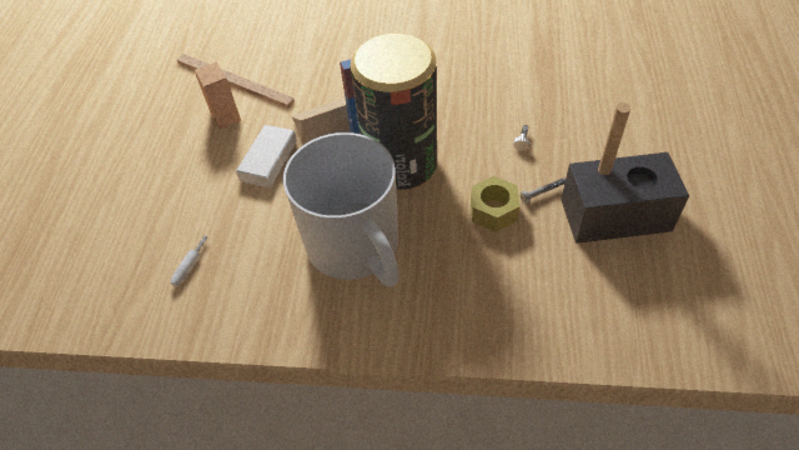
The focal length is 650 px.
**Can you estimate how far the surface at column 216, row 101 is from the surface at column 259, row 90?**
60 millimetres

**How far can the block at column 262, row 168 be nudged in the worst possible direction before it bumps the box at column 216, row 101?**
36 millimetres

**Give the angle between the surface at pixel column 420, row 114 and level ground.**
90 deg

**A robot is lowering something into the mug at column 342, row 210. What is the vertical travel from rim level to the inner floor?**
82 millimetres

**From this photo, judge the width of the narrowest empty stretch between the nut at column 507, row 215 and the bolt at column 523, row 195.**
4 millimetres

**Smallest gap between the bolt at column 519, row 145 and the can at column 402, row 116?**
70 millimetres

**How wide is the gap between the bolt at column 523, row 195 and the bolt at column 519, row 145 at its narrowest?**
44 millimetres

